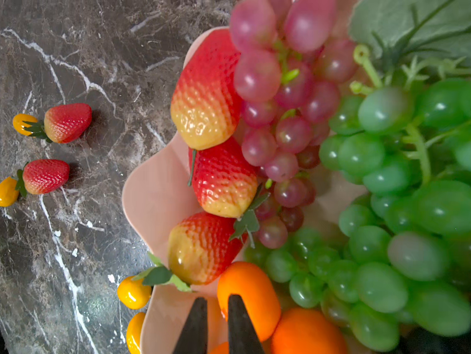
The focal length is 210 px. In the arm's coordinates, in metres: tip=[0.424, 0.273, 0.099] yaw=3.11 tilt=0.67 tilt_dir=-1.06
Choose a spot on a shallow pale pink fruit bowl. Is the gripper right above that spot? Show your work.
Shallow pale pink fruit bowl: pixel (158, 198)
Where the gripper would land: (235, 283)
Error right in the image ≈ -0.053 m
Error up in the image ≈ 0.046 m
Image right, in the arm's axes = (cos(yaw), sin(yaw)) = (cos(3.11), sin(3.11)) = (-1.000, 0.032)
Image up, in the arm's axes = (-sin(yaw), cos(yaw)) = (-0.032, -1.000)
Move = error right · image right + error up · image up = -0.053 · (-1.000, 0.032) + 0.046 · (-0.032, -1.000) = (0.052, -0.048) m
Goal = tip + move = (0.424, 0.273) + (0.052, -0.048) = (0.476, 0.225) m
Distance to move = √(0.052² + (-0.048)²) = 0.071 m
Lined up (within 0.02 m)? 0.071 ≥ 0.02, so no
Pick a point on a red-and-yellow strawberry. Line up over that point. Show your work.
Red-and-yellow strawberry: pixel (206, 100)
Where the gripper would land: (235, 283)
Error right in the image ≈ -0.004 m
Error up in the image ≈ 0.090 m
Image right, in the arm's axes = (cos(yaw), sin(yaw)) = (cos(3.11), sin(3.11)) = (-1.000, 0.032)
Image up, in the arm's axes = (-sin(yaw), cos(yaw)) = (-0.032, -1.000)
Move = error right · image right + error up · image up = -0.004 · (-1.000, 0.032) + 0.090 · (-0.032, -1.000) = (0.001, -0.090) m
Goal = tip + move = (0.424, 0.273) + (0.001, -0.090) = (0.425, 0.183) m
Distance to move = √(0.001² + (-0.090)²) = 0.090 m
Lined up before the move (within 0.02 m)? 0.090 ≥ 0.02, so no
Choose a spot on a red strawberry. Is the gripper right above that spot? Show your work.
Red strawberry: pixel (43, 176)
Where the gripper would land: (235, 283)
Error right in the image ≈ -0.236 m
Error up in the image ≈ 0.075 m
Image right, in the arm's axes = (cos(yaw), sin(yaw)) = (cos(3.11), sin(3.11)) = (-1.000, 0.032)
Image up, in the arm's axes = (-sin(yaw), cos(yaw)) = (-0.032, -1.000)
Move = error right · image right + error up · image up = -0.236 · (-1.000, 0.032) + 0.075 · (-0.032, -1.000) = (0.234, -0.083) m
Goal = tip + move = (0.424, 0.273) + (0.234, -0.083) = (0.658, 0.190) m
Distance to move = √(0.234² + (-0.083)²) = 0.248 m
Lined up (within 0.02 m)? 0.248 ≥ 0.02, so no
